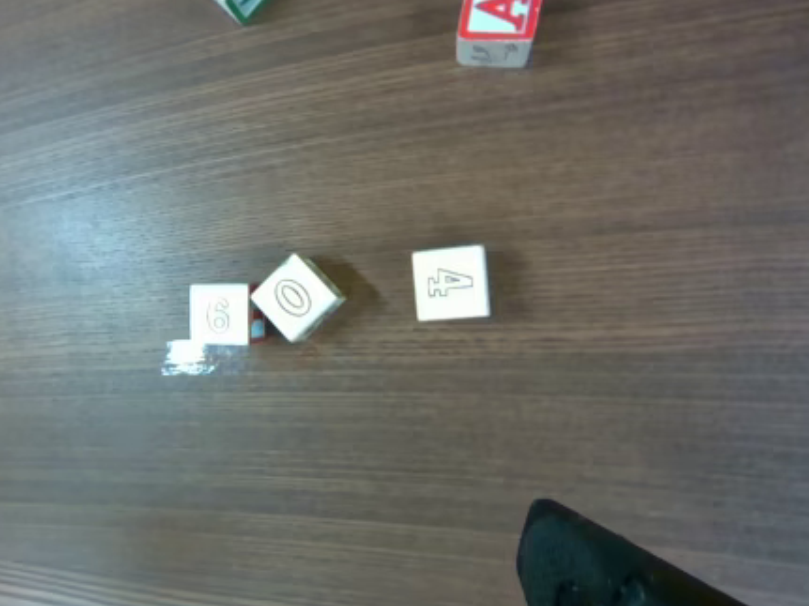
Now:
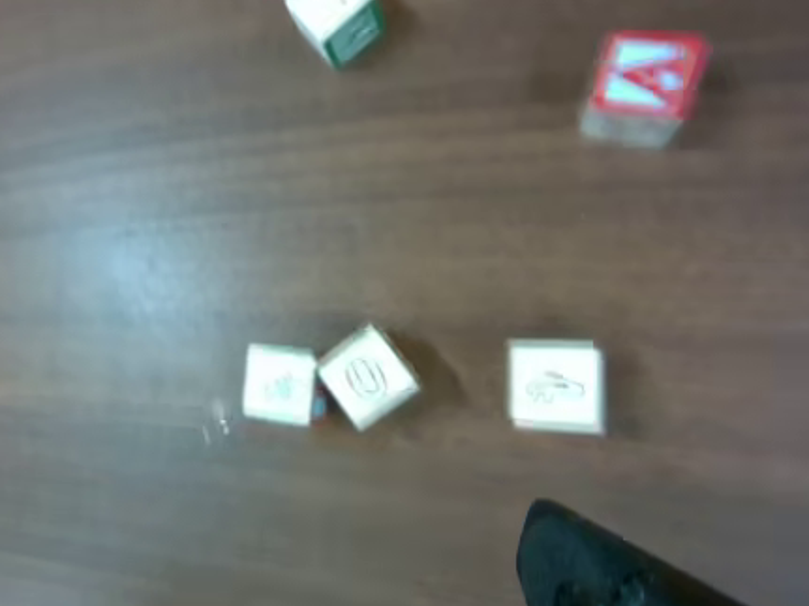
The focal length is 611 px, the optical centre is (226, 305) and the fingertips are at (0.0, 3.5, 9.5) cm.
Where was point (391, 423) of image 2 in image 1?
[321, 335]
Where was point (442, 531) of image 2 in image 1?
[373, 422]
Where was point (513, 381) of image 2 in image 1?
[416, 286]
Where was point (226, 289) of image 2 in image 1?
[166, 238]
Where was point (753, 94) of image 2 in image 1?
[594, 12]
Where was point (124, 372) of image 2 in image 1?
[82, 326]
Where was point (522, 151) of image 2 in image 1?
[410, 82]
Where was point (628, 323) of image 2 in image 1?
[510, 224]
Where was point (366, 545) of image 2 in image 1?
[311, 444]
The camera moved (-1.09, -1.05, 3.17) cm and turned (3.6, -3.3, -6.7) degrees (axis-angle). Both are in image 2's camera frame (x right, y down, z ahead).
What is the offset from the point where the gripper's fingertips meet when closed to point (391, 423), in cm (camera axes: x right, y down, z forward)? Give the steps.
Same point in image 1: (321, 335)
Lens distortion: small
With the camera's turn undone = (321, 335) rotated by (-3.6, 3.3, 6.7) degrees = (351, 387)
Disparity in x = 351 - 391 = -40 px
Pixels from centre = 351 - 226 = 125 px
Depth = (focal length × move right - pixels from centre × move ahead) / disparity = (611 × (-1.09) - 125 × 3.17) / (-40) = (-665.99 - 396.25) / (-40) = -1062.24 / (-40) = 26.6 cm
Right of the camera = (x - centre x) × depth / focal length = (391 - 226) × 26.6 / 611 = 7.2 cm
Down from the camera = (y - centre y) × depth / focal length = (423 - 305) × 26.6 / 611 = 5.1 cm
Offset = (right, down, depth) - fingertips = (7.2, 5.1, 26.6) - (0.0, 3.5, 9.5) = (7.2, 1.6, 17.1) cm
Between the fingers? no
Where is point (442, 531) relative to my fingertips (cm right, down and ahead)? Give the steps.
Same point in image 1: (373, 422)
Lens distortion: small
With the camera's turn undone = (373, 422) rotated by (-3.6, 3.3, 6.7) degrees = (396, 483)
Disparity in y = 483 - 531 = -48 px
Pixels from centre = 483 - 305 = 178 px
Depth = (focal length × move down - pixels from centre × move ahead) / disparity = (611 × (-1.05) - 178 × 3.17) / (-48) = (-641.55 - 564.26) / (-48) = -1205.81 / (-48) = 25.1 cm
Right of the camera = (x - centre x) × depth / focal length = (442 - 226) × 25.1 / 611 = 8.9 cm
Down from the camera = (y - centre y) × depth / focal length = (531 - 305) × 25.1 / 611 = 9.3 cm
Offset = (right, down, depth) - fingertips = (8.9, 9.3, 25.1) - (0.0, 3.5, 9.5) = (8.9, 5.8, 15.6) cm
Between the fingers? no
